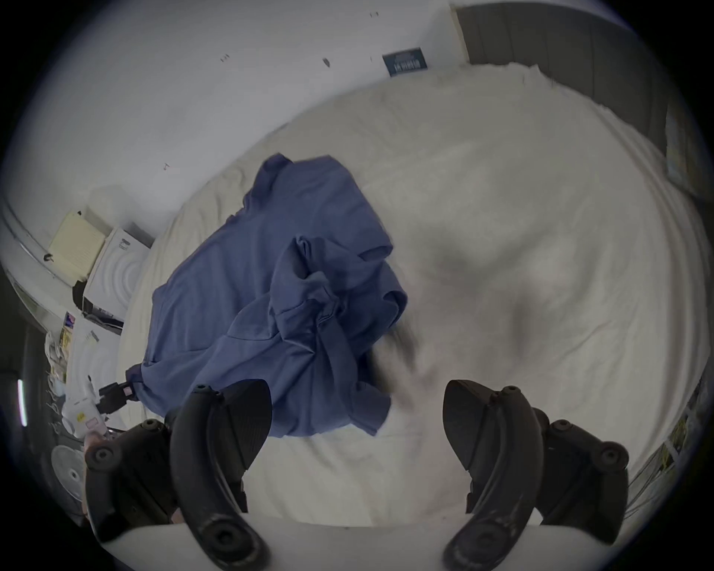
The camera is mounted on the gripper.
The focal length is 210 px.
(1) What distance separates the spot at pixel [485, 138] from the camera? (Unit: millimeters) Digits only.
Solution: 206
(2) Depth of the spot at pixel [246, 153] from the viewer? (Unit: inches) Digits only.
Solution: 27.2
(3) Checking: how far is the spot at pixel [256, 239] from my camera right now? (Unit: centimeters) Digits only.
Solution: 28.4
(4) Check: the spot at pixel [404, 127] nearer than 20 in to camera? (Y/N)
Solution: Y
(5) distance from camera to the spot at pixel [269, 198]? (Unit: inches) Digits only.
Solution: 12.6
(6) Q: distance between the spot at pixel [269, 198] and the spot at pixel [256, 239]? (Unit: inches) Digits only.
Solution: 3.4
